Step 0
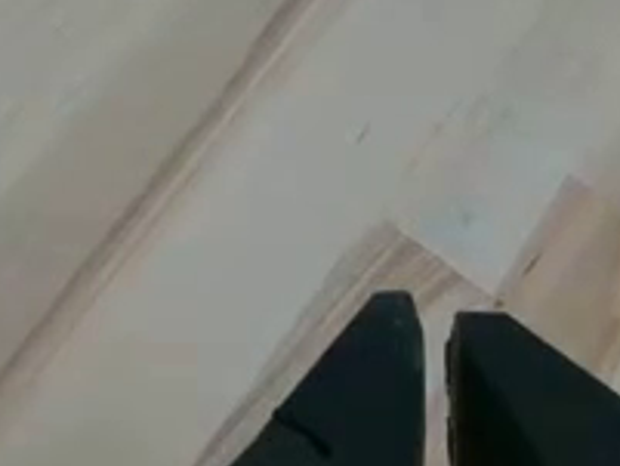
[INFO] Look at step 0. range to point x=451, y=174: 12.0 in
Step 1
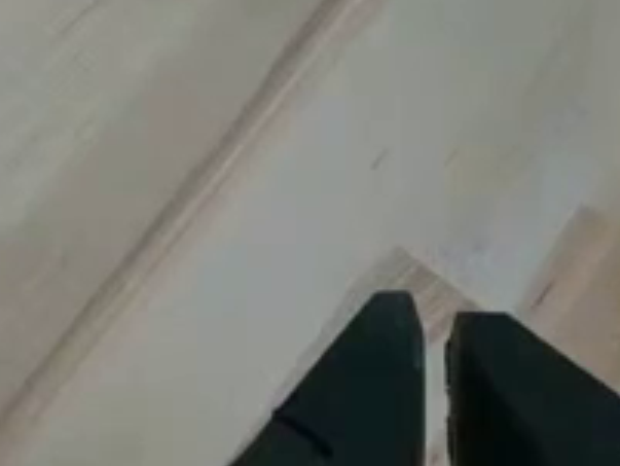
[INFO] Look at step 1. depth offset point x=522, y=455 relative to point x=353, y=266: -8.6 in
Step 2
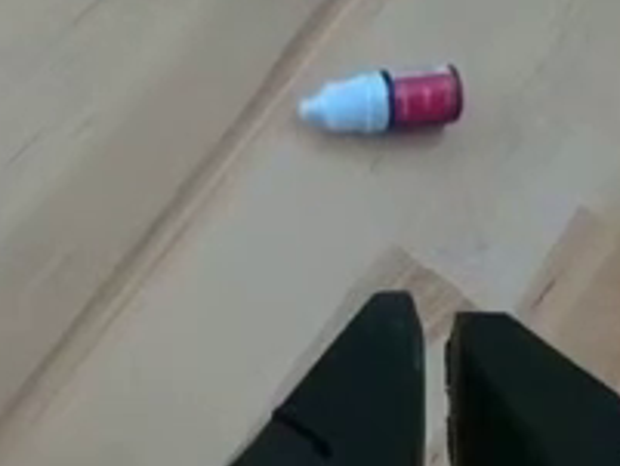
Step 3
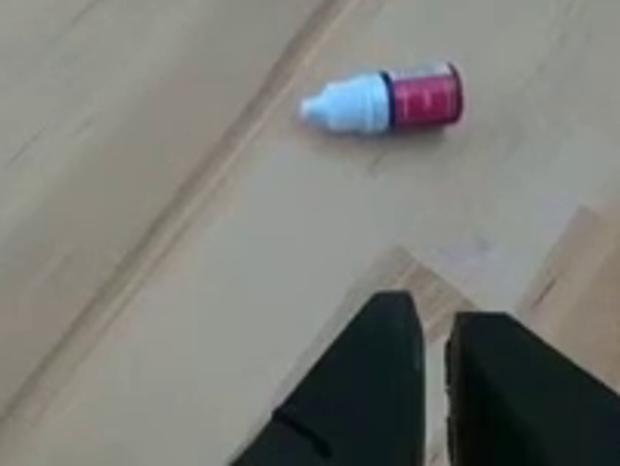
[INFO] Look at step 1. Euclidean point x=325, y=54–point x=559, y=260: 3.8 in
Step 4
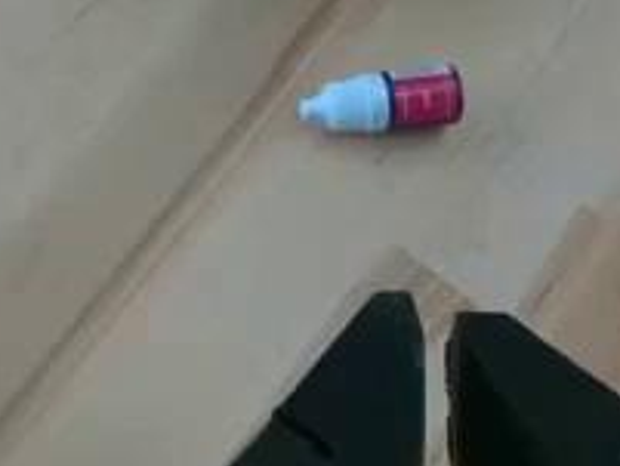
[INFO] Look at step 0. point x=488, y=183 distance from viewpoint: 12.0 in
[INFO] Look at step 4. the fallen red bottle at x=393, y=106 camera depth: 11.5 in
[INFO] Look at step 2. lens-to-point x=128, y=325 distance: 11.0 in
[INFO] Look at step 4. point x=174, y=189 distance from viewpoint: 11.5 in
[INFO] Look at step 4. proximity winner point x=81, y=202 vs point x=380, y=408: point x=380, y=408
